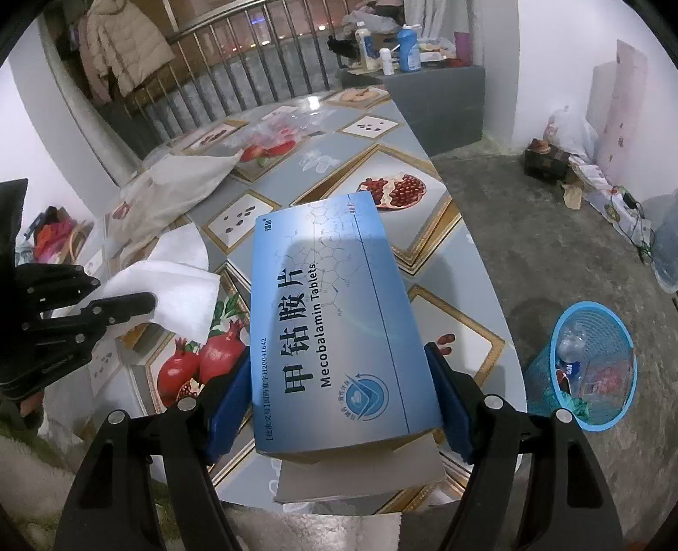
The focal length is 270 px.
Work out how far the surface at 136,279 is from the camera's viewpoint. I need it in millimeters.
154 mm.
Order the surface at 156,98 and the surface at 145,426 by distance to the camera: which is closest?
The surface at 145,426.
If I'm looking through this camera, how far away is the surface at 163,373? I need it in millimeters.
161 mm.
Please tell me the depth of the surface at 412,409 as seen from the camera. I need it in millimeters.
82 mm.
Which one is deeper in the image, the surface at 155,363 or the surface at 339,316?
The surface at 155,363.
